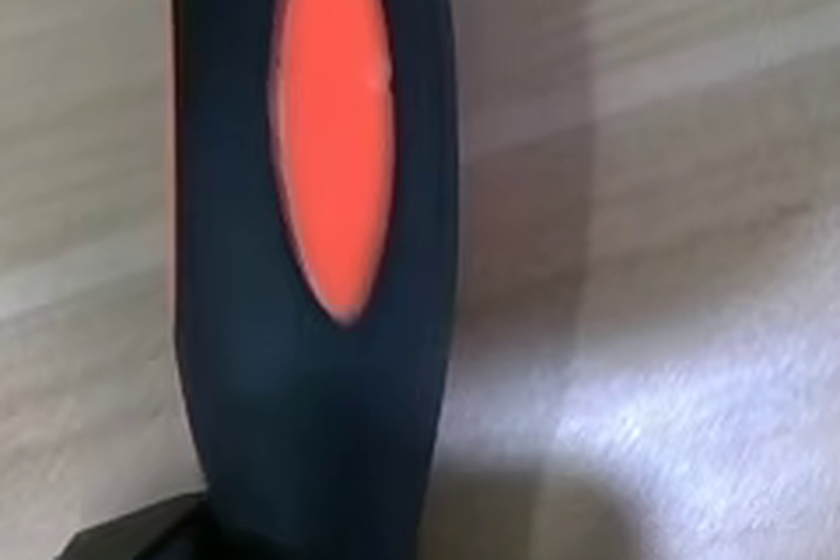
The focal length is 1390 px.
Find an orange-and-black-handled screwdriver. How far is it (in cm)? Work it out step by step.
Pixel: (313, 89)
Edges: (184, 382), (443, 379)
Size in the image = sqrt((443 - 184)^2 + (382 - 379)^2) = 259 px
Physical size: about 2.1 cm
Depth = focal length * physical size / size in the image = 1390 * 2.1 / 259 = 11.3 cm
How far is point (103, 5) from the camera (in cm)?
12.8
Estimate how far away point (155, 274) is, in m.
0.13
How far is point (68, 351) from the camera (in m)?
0.13
